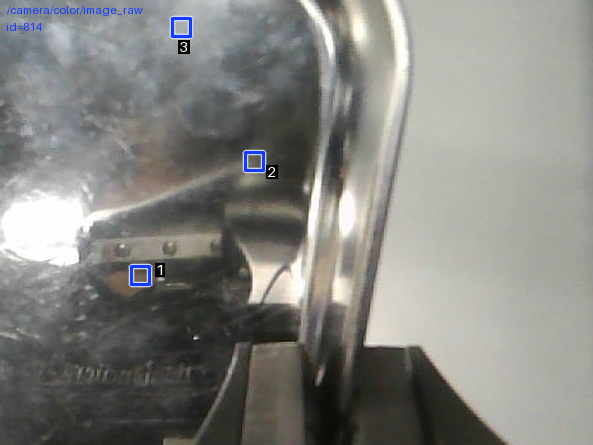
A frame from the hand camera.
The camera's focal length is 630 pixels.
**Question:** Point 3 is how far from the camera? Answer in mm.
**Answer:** 148 mm

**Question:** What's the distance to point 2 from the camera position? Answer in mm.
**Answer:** 152 mm

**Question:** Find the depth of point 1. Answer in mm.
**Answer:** 161 mm

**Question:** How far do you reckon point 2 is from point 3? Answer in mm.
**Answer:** 35 mm

